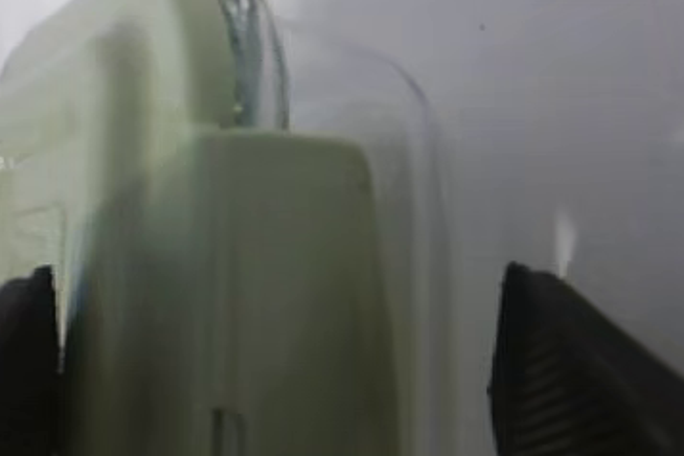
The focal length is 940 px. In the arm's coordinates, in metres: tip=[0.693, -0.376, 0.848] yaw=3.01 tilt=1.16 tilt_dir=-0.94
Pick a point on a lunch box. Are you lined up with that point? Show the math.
Lunch box: at (223, 343)
Going straight down, the gripper lands at: (275, 330)
Error right in the image: about 0.009 m, after correcting for the viewing angle (in raw pixels, the point is left of the landing spot)
Error up in the image: about -0.003 m
Image right, in the arm's axes = (cos(yaw), sin(yaw)) = (cos(3.01), sin(3.01)) = (-0.991, 0.131)
Image up, in the arm's axes = (-sin(yaw), cos(yaw)) = (-0.131, -0.991)
Move = error right * image right + error up * image up = 0.009 * (-0.991, 0.131) + (-0.003) * (-0.131, -0.991) = (-0.009, 0.004) m
New position = tip + move = (0.693, -0.376) + (-0.009, 0.004) = (0.684, -0.372) m
Length of the move = sqrt((-0.009)^2 + 0.004^2) = 0.010 m
Lined up (within 0.02 m)? 0.010 < 0.02, so yes
